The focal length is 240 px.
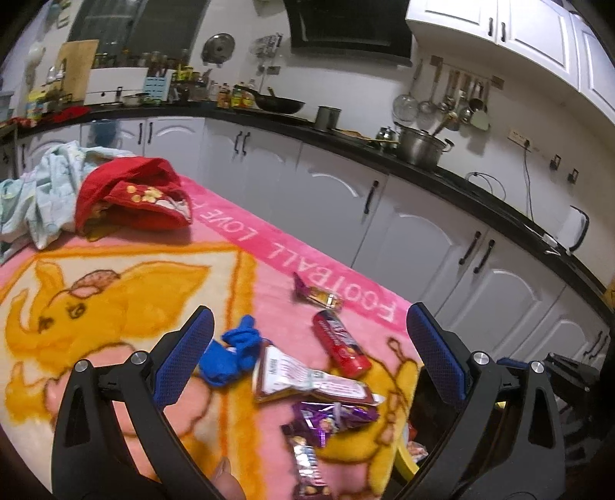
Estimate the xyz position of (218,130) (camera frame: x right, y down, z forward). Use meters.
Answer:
(-0.537, -0.687, 1.248)

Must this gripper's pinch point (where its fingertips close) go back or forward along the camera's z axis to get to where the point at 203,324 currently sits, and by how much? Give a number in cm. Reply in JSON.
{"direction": "back", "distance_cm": 3.3}

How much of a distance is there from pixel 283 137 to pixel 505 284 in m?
1.06

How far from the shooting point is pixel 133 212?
1.048 feet

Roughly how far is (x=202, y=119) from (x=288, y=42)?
964 millimetres

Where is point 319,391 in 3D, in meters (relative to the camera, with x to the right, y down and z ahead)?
(0.011, 0.132, 0.182)

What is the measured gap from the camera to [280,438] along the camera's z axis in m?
0.15

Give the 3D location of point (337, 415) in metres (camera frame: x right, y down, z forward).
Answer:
(0.027, 0.154, 0.171)

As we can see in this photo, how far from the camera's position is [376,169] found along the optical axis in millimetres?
779

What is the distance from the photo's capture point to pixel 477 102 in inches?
31.70

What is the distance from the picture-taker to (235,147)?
1.19 metres

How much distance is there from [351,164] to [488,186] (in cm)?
71.5

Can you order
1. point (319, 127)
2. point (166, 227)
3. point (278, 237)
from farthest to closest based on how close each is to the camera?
point (319, 127) > point (278, 237) > point (166, 227)

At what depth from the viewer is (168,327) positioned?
217mm

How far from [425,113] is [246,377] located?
4.525 feet

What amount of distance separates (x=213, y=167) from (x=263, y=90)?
2.829 ft

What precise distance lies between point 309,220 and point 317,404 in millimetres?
873

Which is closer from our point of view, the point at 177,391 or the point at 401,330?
the point at 177,391

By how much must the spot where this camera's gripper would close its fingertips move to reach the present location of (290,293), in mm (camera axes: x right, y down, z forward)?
(-24, 34, 197)

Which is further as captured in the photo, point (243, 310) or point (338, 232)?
point (338, 232)

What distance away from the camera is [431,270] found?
2.445 feet

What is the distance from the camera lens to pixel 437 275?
0.74m

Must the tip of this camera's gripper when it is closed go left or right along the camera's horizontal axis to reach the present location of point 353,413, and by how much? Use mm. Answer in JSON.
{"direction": "right", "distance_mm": 42}

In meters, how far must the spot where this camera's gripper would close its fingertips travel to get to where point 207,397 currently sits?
0.14

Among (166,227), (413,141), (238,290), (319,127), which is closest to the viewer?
(238,290)

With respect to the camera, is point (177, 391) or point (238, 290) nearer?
point (177, 391)

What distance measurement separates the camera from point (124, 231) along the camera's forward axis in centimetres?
32.3
